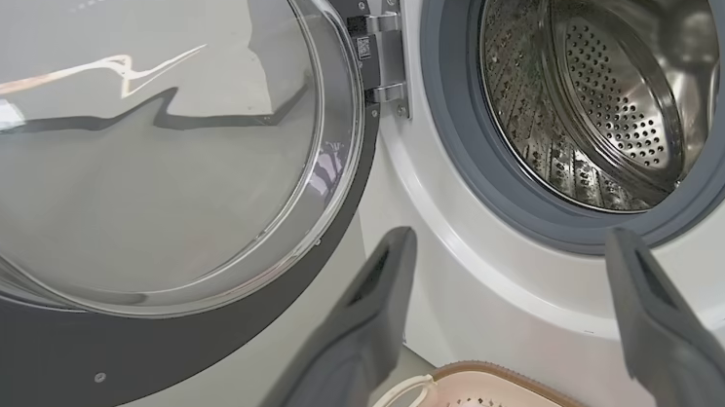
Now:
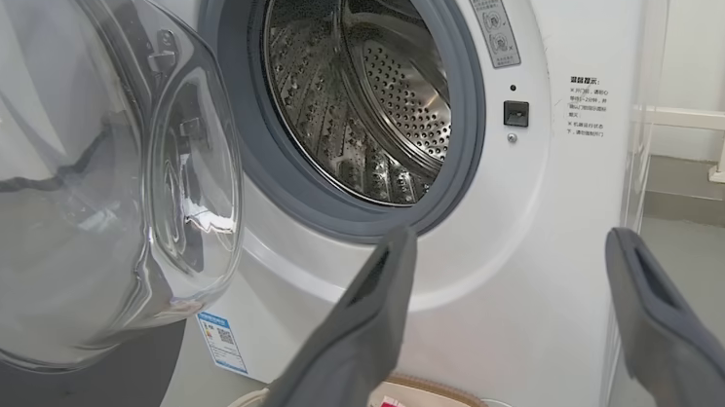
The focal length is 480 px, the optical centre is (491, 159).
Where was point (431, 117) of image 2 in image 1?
[629, 108]
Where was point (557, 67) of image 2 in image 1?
out of view
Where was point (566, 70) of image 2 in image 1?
out of view
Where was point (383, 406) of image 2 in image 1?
out of view
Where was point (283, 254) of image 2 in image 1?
[464, 234]
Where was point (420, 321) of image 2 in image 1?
[609, 348]
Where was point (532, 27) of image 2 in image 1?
out of view
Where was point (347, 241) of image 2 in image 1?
[538, 238]
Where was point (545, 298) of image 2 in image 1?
out of view
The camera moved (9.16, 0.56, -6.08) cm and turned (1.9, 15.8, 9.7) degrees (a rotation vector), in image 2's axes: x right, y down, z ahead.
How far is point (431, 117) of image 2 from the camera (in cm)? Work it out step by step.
Match in image 1: (629, 108)
Lens distortion: small
Without the rotation = (629, 108) rotated by (-1.9, -15.8, -9.7) degrees = (485, 115)
Shift in x = 485 - 431 = 54 px
Pixels from centre = 485 - 491 = -6 px
Depth = (focal length * move right - pixels from centre * move ahead) / shift = (480 * 9.16 - (-6) * (-6.08)) / 54 = (4396.8 - 36.48) / 54 = 4360.32 / 54 = 80.7 cm
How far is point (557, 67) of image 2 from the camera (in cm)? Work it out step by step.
Match in image 1: out of view, so can't triangulate
Estimated depth ~ 36.5 cm
